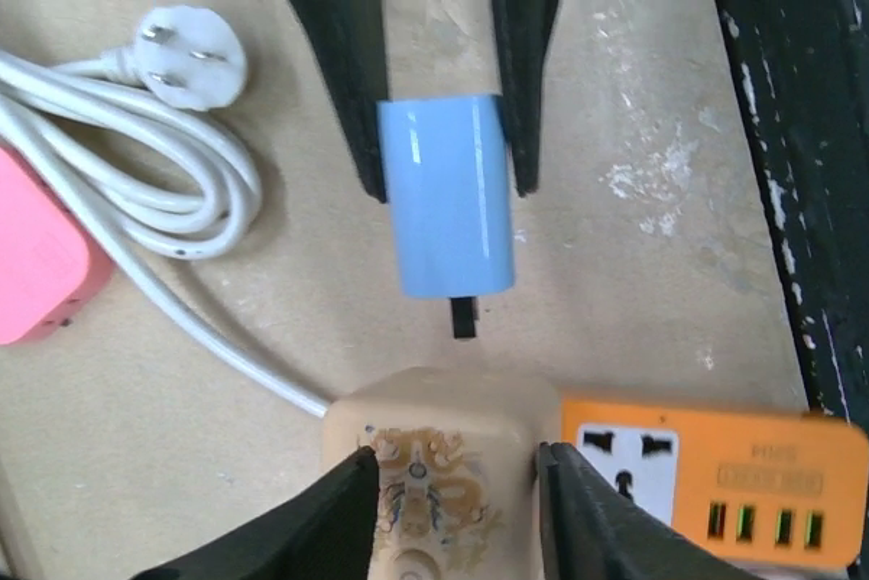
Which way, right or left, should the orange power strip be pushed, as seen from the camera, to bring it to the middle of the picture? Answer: left
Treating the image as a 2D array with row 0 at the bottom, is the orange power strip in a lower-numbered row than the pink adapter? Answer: yes
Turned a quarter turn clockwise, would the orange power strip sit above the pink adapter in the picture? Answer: no
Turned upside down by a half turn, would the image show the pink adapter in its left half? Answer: no
